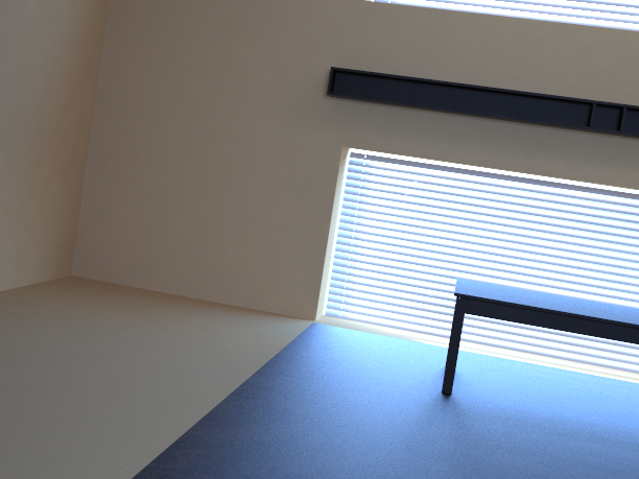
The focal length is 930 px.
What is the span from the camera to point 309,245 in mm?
7331

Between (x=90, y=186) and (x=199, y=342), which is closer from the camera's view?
(x=199, y=342)

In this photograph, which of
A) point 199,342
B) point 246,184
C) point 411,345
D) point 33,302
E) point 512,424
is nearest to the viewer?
point 512,424

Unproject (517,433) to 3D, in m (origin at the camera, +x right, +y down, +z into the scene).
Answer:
(1.02, 1.01, 4.91)

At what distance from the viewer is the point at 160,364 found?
512 centimetres

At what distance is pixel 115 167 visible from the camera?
7557mm

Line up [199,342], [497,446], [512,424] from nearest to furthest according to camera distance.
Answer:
[497,446]
[512,424]
[199,342]

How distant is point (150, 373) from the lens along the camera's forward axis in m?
4.91

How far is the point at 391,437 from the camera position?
444 centimetres

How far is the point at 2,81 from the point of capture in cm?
601

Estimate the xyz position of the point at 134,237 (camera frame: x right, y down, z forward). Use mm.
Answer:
(-1528, -17, 7566)

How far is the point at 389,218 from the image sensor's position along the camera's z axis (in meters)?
7.59

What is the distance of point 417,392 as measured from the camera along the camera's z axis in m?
5.45

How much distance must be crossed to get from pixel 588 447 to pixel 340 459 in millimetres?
1565

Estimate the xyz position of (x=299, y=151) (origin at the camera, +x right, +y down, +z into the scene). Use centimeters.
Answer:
(-16, -69, 731)

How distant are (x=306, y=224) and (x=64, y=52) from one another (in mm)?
2280

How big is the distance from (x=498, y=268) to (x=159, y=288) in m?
2.74

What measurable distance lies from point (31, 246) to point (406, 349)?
2.88 m

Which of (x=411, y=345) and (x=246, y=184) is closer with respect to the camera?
(x=411, y=345)

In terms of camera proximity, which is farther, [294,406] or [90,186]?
[90,186]

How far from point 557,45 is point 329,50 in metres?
1.71

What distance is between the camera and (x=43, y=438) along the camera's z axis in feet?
11.9

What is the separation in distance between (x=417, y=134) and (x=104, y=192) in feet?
8.53
